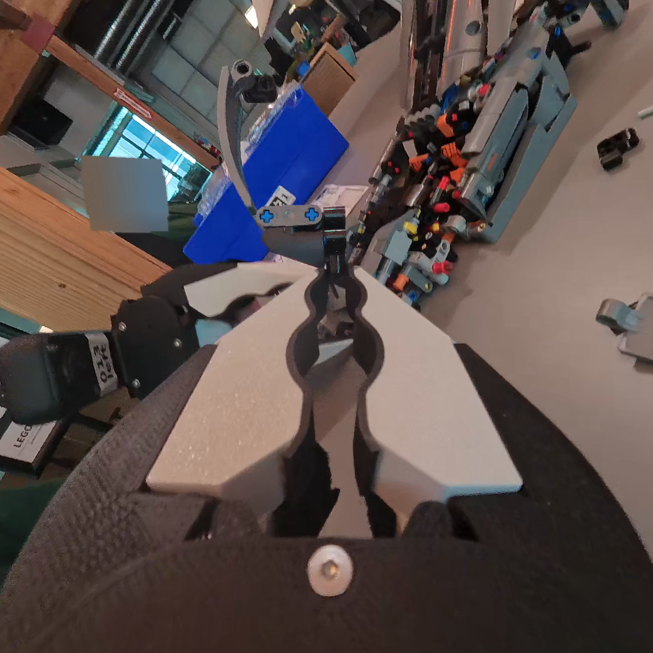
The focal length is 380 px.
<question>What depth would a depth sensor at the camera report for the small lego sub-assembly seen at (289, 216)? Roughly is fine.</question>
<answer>Approx. 13 cm.</answer>
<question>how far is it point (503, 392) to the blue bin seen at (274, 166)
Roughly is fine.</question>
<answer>Approx. 52 cm.</answer>
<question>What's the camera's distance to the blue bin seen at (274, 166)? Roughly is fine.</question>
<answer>Approx. 53 cm.</answer>
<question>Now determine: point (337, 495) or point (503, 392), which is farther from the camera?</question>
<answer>Point (337, 495).</answer>
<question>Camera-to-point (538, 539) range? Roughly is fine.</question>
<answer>Approx. 6 cm.</answer>
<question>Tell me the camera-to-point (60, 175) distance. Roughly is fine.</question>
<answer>Approx. 460 cm.</answer>
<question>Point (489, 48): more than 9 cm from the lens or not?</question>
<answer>Yes.</answer>
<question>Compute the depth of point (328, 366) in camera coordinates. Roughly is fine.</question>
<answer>Approx. 29 cm.</answer>
